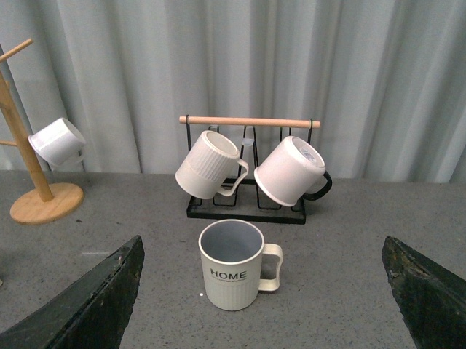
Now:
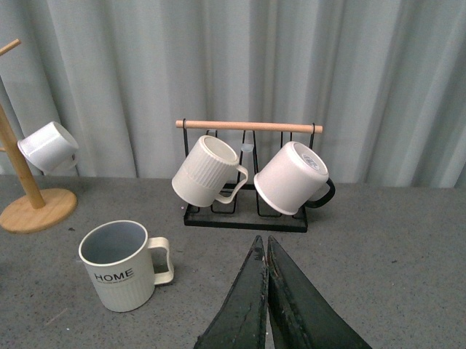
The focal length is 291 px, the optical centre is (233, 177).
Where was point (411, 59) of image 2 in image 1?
[406, 58]
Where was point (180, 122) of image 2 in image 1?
[184, 118]
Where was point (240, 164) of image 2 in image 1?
[241, 158]
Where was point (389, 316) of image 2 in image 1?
[382, 301]
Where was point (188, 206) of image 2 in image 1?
[191, 199]
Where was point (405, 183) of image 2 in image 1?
[401, 178]
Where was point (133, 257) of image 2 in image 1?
hidden
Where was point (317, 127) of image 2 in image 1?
[314, 122]
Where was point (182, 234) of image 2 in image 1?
[185, 225]
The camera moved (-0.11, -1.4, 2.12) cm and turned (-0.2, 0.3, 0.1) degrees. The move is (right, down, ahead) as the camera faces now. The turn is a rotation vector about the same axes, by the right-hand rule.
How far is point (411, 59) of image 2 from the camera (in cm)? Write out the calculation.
Match in image 1: (406, 58)
Lens distortion: small
With the camera's turn undone = (406, 58) rotated by (0.2, -0.3, -0.1) degrees = (404, 57)
Parallax in x = 404 − 411 = -7 px, too small to triangulate
Depth ≈ 56.2 cm
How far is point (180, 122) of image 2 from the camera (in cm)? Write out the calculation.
Match in image 1: (184, 118)
Lens distortion: small
With the camera's turn undone = (184, 118) rotated by (0.2, -0.3, -0.1) degrees = (182, 117)
Parallax in y = 117 − 122 = -5 px, too small to triangulate
Depth ≈ 49.7 cm
